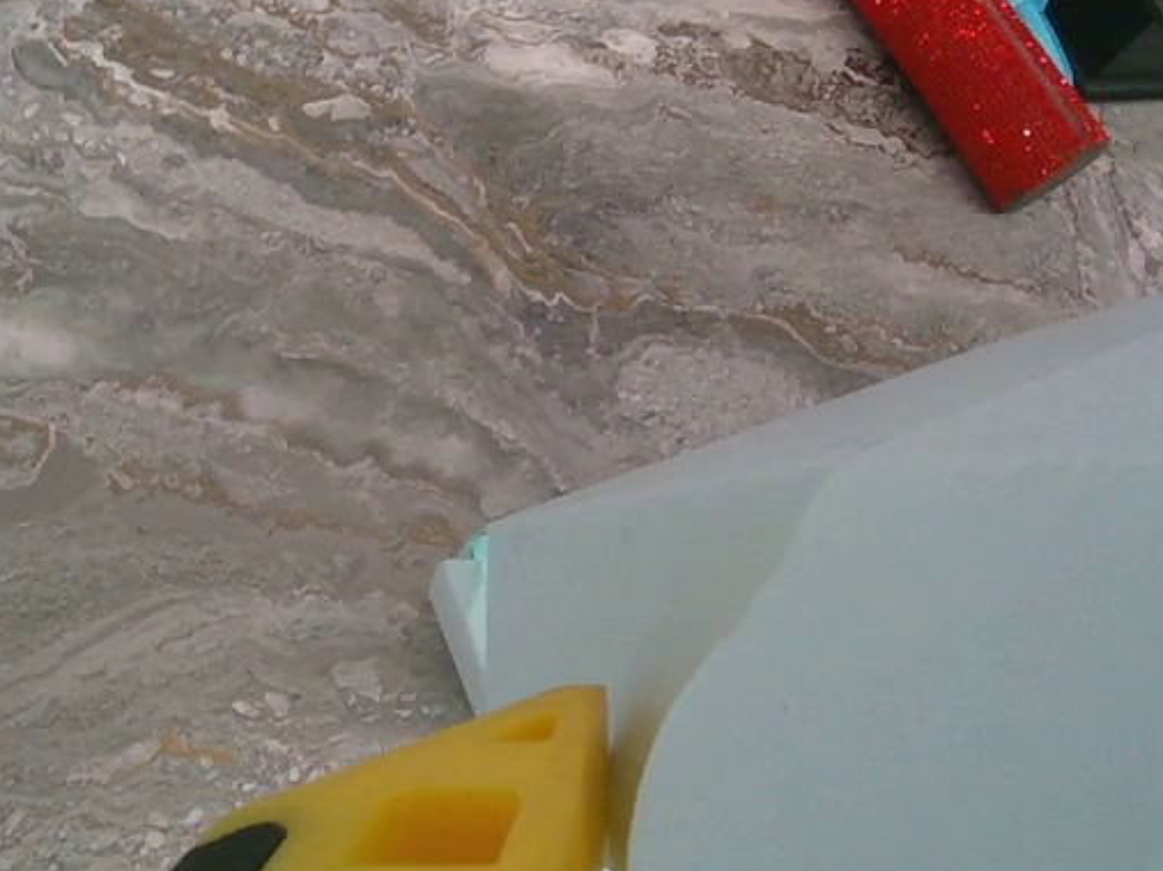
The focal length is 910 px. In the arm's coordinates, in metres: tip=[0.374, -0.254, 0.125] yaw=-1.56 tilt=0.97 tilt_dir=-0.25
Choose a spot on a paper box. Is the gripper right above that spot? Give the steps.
Paper box: at (1005, 626)
Spot straight below the gripper: (660, 738)
Offset right in the picture ≈ 0.011 m
Offset up in the picture ≈ 0.004 m
Picture right, in the arm's axes = (cos(yaw), sin(yaw)) = (cos(-1.56), sin(-1.56)) = (0.011, -1.000)
Picture up, in the arm's axes = (-sin(yaw), cos(yaw)) = (1.000, 0.011)
Move = offset right * picture right + offset up * picture up = 0.011 * (0.011, -1.000) + 0.004 * (1.000, 0.011) = (0.004, -0.011) m
New position = tip + move = (0.374, -0.254) + (0.004, -0.011) = (0.378, -0.265) m
Distance to move = sqrt(0.004^2 + (-0.011)^2) = 0.012 m
Lined up (within 0.02 m)? 0.012 < 0.02, so yes
